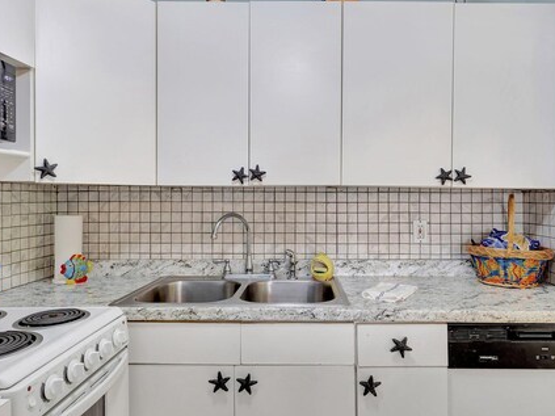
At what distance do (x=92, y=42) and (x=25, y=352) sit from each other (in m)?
1.21

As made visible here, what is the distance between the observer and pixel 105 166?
5.90 feet

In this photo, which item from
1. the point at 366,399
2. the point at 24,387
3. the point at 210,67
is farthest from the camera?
the point at 210,67

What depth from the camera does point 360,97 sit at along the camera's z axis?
1835mm

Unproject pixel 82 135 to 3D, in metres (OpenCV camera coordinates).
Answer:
(-0.78, -0.29, 1.74)

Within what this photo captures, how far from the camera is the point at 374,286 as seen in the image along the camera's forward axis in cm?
188

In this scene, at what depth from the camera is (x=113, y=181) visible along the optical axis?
1817mm

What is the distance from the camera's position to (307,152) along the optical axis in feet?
6.12

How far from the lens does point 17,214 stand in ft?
6.55

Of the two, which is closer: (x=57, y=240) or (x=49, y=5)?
(x=49, y=5)

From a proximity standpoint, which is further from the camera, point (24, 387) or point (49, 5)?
point (49, 5)

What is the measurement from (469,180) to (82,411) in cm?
166

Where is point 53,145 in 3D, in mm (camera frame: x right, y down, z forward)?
(-866, -246, 1691)

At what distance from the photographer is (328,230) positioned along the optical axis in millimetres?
2185

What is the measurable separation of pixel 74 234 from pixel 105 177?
42cm

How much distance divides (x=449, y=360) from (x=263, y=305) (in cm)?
71

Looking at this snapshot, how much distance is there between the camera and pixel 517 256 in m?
1.80

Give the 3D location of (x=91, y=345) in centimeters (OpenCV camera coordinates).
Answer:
(-55, 41, 131)

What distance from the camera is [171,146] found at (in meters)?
1.91

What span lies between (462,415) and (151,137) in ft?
5.47

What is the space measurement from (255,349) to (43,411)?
708mm

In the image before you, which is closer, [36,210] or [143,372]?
[143,372]

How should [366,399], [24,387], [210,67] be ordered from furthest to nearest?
1. [210,67]
2. [366,399]
3. [24,387]
